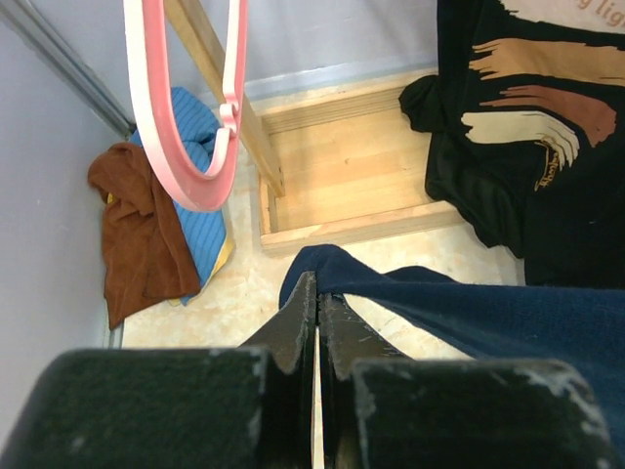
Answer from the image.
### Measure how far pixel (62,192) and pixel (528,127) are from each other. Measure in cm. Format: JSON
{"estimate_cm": 66.3}

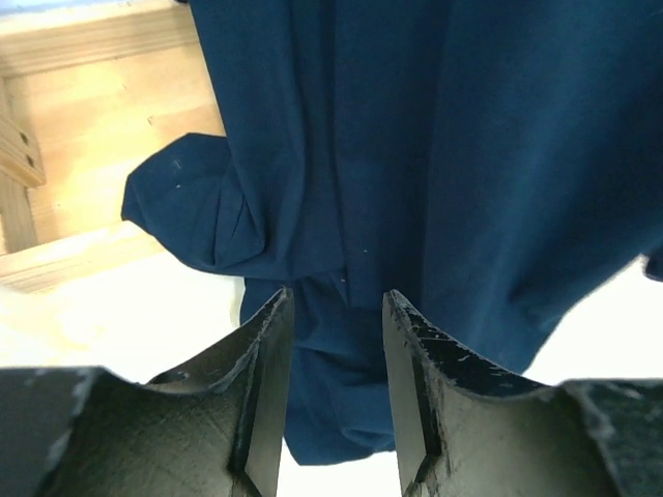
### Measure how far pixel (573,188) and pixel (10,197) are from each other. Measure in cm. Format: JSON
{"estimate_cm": 40.6}

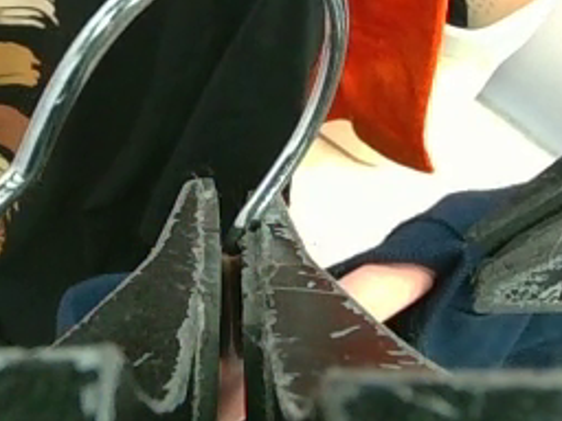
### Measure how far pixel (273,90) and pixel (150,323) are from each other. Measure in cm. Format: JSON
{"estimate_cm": 27.5}

